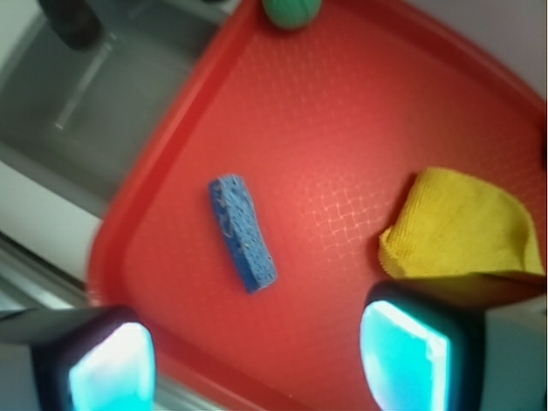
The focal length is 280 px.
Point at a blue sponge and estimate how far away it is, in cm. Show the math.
Location: (231, 199)
Edges: (221, 177), (264, 287)
Apparent size = √((264 - 221)² + (287 - 177)²) = 118 px
Actual size ≈ 6.6 cm
Depth = focal length · actual size / apparent size = 280 · 6.6 / 118 = 15.7 cm
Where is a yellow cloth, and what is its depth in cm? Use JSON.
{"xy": [459, 226], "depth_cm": 17.0}
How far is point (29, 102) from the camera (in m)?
0.193
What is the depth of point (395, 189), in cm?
18.8
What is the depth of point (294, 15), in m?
0.178
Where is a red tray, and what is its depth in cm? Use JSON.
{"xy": [328, 113], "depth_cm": 19.1}
